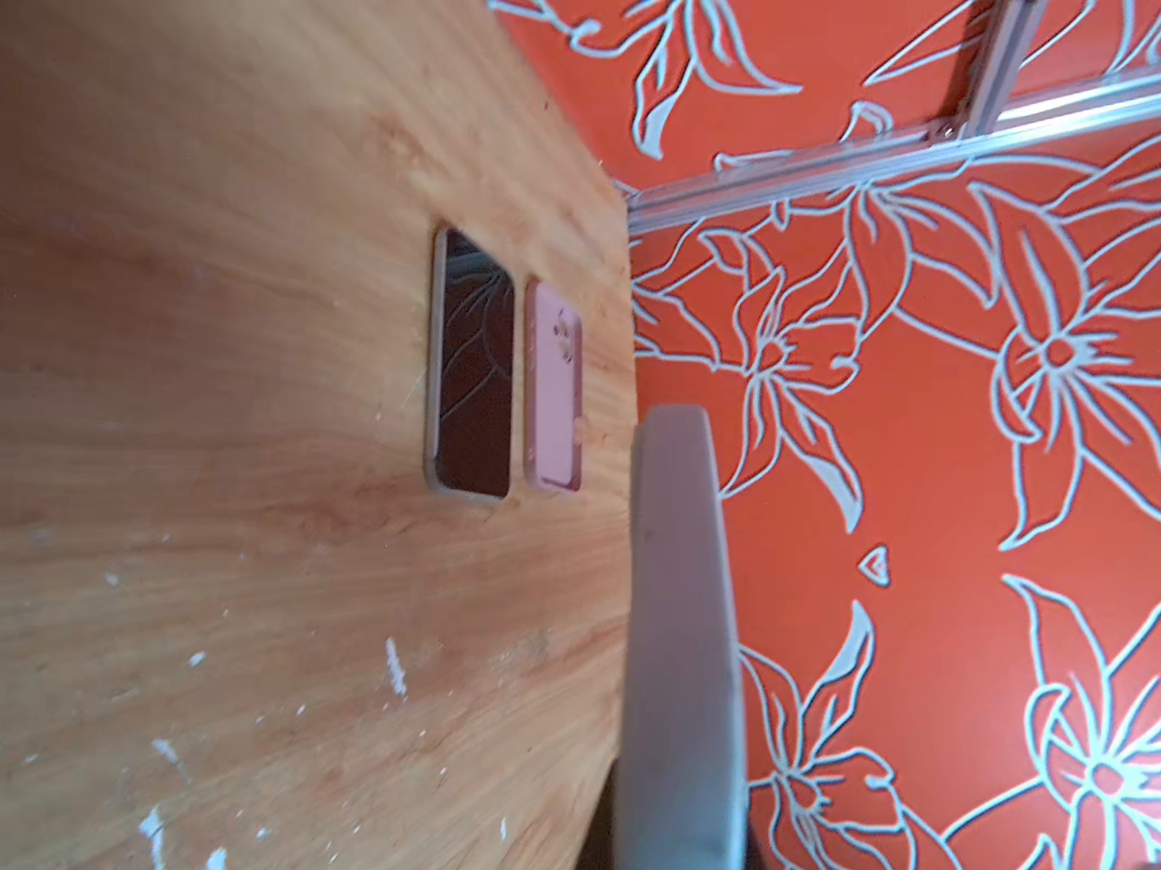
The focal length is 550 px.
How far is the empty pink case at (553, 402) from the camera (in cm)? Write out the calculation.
Actual size ≈ 14.7 cm
Opposite edges: (553, 289), (553, 485)
Apparent size = 485 - 289 = 196 px
Distance from the camera = focal length × actual size / apparent size = 550 × 14.7 / 196 = 41.2 cm
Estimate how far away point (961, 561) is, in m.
0.600
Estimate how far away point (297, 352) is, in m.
0.232
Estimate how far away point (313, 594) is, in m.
0.229
